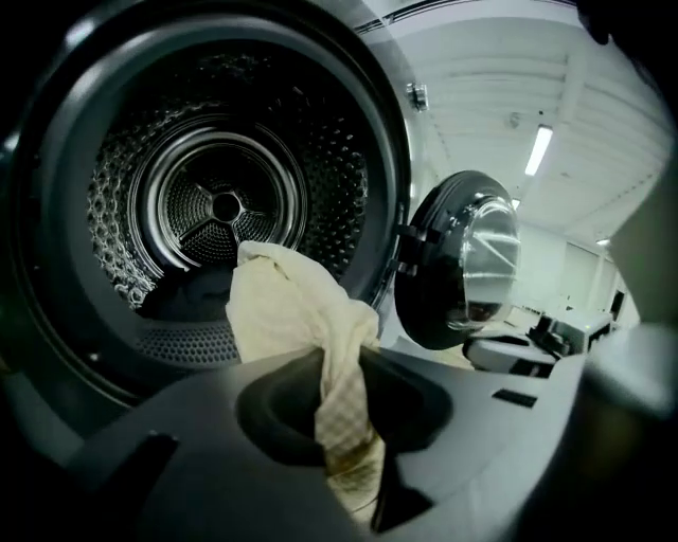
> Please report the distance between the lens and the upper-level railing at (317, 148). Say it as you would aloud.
Not in view.
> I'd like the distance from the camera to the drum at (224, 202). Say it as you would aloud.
Forty-three centimetres.
